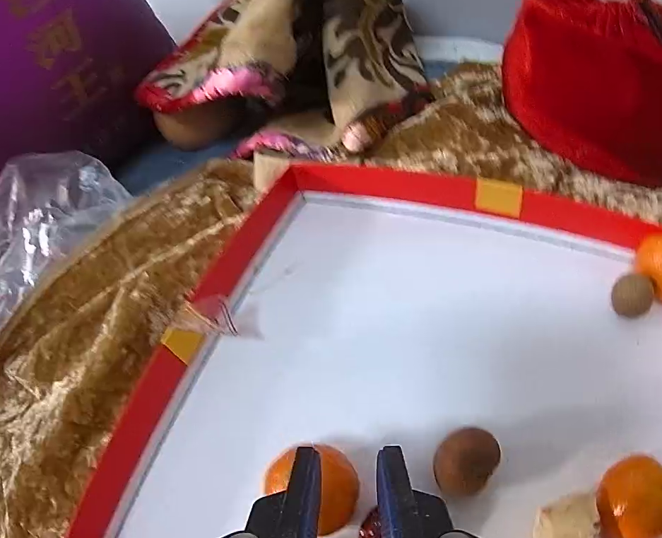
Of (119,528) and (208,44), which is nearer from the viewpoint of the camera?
(119,528)

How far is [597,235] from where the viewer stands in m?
0.201

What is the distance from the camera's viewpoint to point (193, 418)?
7.41 inches

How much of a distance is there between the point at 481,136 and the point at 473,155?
2.1cm

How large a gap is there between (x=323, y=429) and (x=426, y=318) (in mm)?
70

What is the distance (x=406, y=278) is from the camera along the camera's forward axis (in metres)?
0.217

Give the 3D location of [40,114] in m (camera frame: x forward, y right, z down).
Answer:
(0.268, -0.221, -0.129)

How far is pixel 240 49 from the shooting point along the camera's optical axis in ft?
0.764

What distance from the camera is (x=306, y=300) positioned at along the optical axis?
0.220 metres

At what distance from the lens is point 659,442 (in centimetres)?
13.4

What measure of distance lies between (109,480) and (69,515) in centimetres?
5.8

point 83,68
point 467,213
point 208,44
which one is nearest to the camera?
point 467,213

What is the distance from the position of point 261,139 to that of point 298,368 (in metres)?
0.170

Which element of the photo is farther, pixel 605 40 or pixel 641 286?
pixel 605 40

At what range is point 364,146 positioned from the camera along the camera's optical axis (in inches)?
10.54

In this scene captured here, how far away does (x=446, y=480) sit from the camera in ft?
0.436

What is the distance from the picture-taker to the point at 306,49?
26.1 centimetres

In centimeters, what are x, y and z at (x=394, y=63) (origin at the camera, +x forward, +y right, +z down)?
(31.2, 4.7, -16.3)

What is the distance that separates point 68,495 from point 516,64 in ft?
1.236

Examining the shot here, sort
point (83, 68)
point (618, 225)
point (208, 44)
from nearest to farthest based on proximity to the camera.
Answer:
1. point (618, 225)
2. point (83, 68)
3. point (208, 44)

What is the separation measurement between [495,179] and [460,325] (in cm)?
10.4

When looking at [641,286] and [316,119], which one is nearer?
[641,286]

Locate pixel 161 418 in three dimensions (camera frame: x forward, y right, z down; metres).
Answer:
(0.185, -0.081, 0.068)
